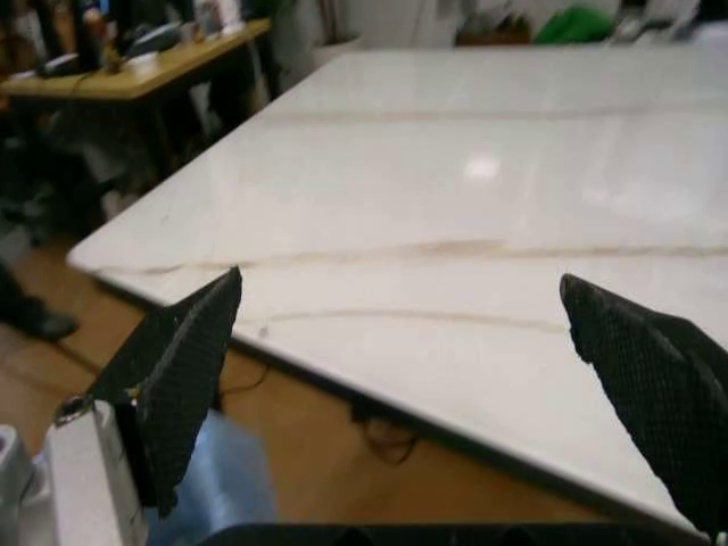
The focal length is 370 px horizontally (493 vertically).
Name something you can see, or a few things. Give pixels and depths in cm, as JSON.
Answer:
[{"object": "table", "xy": [456, 228], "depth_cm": 41.6}]

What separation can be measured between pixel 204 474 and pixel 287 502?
0.909m

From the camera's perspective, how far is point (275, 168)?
1.927ft

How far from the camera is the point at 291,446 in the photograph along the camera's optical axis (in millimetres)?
1173

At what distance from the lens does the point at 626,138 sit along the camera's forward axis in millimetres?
493

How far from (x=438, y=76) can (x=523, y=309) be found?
56.7cm

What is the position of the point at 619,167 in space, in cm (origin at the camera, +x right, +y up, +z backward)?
(31.7, 9.6, -44.7)

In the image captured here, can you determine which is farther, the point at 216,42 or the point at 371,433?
the point at 216,42

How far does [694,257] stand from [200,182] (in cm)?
63.4

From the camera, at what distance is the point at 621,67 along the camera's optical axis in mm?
665

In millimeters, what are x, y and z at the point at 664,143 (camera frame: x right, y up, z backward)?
(392, 124, -470)

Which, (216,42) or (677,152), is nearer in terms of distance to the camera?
(677,152)

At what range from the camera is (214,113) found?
7.192 ft

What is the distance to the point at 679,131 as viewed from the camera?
48.5 centimetres

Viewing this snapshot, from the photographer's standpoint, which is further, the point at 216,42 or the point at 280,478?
the point at 216,42

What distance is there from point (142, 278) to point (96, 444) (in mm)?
438

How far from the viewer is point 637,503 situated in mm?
213

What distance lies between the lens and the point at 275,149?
25.16 inches
